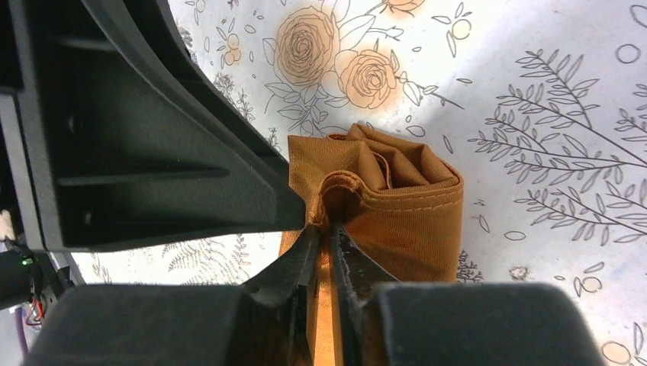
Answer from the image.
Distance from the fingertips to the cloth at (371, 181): 34 mm.
